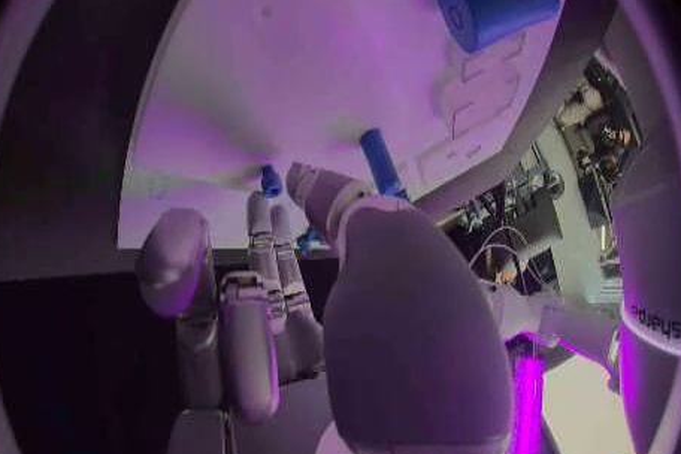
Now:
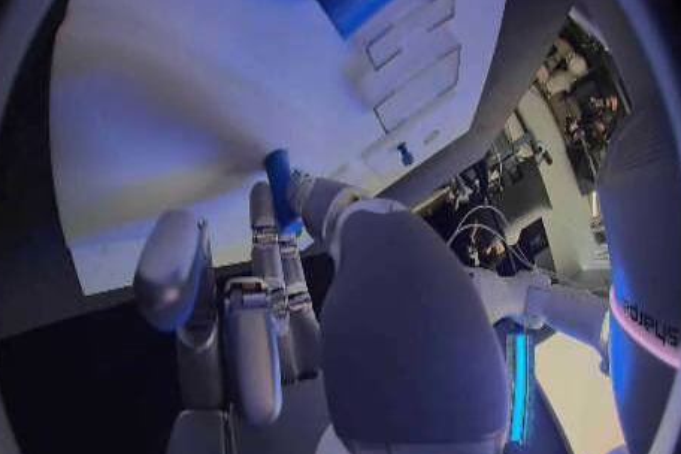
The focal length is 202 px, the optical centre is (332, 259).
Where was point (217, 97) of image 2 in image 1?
[344, 61]
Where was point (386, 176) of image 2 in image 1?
[426, 184]
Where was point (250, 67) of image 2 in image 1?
[379, 46]
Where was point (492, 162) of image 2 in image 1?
[508, 187]
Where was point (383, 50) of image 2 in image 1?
[471, 68]
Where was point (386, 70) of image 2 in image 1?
[470, 84]
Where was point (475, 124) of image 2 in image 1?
[507, 145]
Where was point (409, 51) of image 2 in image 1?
[488, 73]
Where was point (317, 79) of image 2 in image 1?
[417, 77]
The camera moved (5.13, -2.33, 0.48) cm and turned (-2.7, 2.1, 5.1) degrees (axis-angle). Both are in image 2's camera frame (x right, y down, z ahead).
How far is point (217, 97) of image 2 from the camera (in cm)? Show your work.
Match in image 1: (344, 61)
Lens distortion: too large to triangulate
Depth by eye ~ 7.6 cm
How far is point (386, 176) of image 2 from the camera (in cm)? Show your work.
Match in image 1: (426, 184)
Lens distortion: too large to triangulate
Depth by eye ~ 28.8 cm
